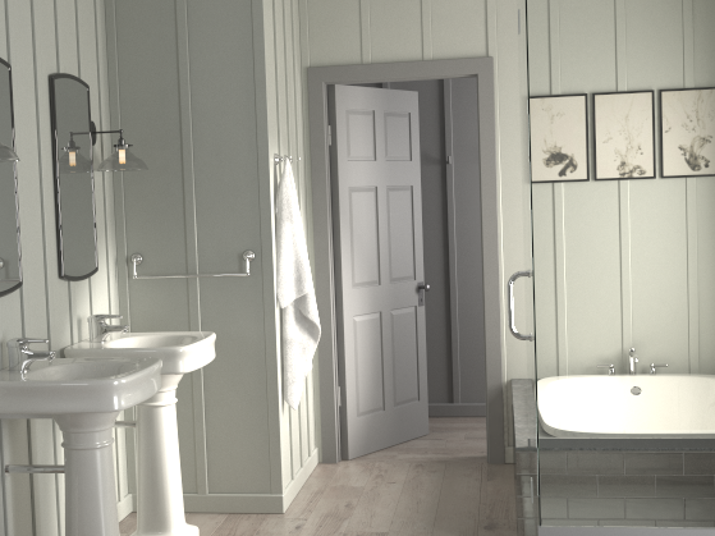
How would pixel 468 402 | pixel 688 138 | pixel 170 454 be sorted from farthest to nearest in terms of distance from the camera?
pixel 468 402, pixel 170 454, pixel 688 138

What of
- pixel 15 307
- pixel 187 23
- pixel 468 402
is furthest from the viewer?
pixel 468 402

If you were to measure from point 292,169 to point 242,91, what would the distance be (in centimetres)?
66

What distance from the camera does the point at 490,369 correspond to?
6.16 metres

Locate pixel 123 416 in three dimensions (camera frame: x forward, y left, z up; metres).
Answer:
(5.37, 1.12, -0.71)

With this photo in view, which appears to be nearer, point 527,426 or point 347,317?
point 527,426

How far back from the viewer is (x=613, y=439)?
10.7ft

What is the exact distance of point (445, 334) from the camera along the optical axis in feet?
24.7

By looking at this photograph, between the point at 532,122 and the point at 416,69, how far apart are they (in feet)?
9.65

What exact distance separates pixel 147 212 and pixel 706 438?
9.70 feet

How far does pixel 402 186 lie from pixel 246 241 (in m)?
1.74

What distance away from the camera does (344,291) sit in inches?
248

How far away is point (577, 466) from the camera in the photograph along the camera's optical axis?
3290mm

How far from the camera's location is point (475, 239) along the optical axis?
7.45 meters

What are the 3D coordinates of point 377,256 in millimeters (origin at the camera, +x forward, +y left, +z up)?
(6577, -117, 67)

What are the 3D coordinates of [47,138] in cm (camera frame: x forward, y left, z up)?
(455, 126, 53)

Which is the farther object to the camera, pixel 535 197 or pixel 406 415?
pixel 406 415

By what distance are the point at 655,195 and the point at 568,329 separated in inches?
17.7

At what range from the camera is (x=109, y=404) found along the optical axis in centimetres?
373

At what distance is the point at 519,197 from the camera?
240 inches

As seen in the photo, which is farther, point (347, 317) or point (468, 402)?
point (468, 402)

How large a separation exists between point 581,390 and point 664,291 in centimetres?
37

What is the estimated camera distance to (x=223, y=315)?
5.30 meters
